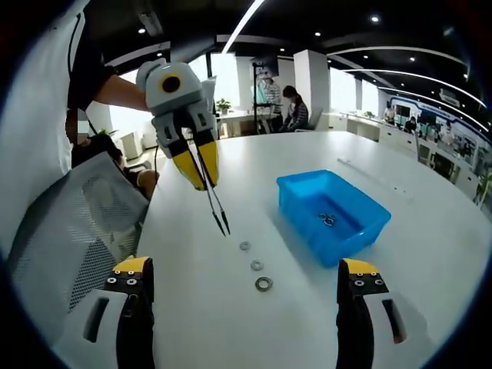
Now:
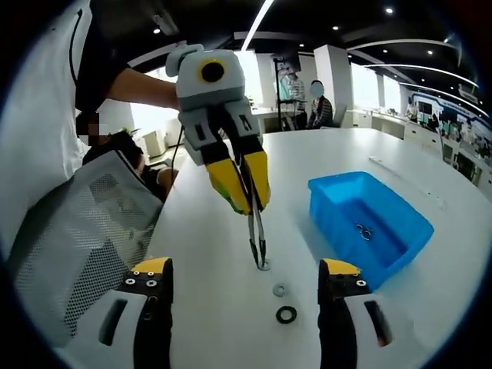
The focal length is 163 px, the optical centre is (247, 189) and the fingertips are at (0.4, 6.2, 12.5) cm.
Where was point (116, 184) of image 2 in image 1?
[106, 183]
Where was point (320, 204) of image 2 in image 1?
[287, 198]
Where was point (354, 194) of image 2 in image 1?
[319, 190]
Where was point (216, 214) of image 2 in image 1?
[198, 211]
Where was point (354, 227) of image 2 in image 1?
[317, 216]
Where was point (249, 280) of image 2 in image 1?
[228, 260]
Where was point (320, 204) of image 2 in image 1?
[286, 198]
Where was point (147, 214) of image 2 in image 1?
[135, 213]
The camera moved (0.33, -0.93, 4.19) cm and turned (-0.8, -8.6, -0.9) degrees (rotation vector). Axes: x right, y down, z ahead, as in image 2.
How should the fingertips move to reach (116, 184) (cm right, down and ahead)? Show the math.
Match in image 1: (106, 183)
Lens distortion: too large to triangulate
Depth by eye ≈ 22.1 cm
Right of the camera ≈ -23.4 cm
Down from the camera ≈ -0.9 cm
Offset = (right, down, depth) - fingertips = (-23.4, -0.9, 22.1) - (0.4, 6.2, 12.5) = (-23.8, -7.1, 9.6) cm
Would the fingertips close on that exact spot? no
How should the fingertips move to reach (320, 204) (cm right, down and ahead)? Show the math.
Match in image 1: (287, 198)
Lens distortion: small
Without the rotation = (287, 198) rotated by (0.8, 8.6, 0.9) degrees = (314, 197)
Shift in y = 197 - 204 = -7 px, too small to triangulate
Depth by eye ≈ 19.4 cm
Right of the camera ≈ 9.5 cm
Down from the camera ≈ 2.0 cm
Offset = (right, down, depth) - fingertips = (9.5, 2.0, 19.4) - (0.4, 6.2, 12.5) = (9.1, -4.2, 6.9) cm
Would the fingertips close on that exact spot? no
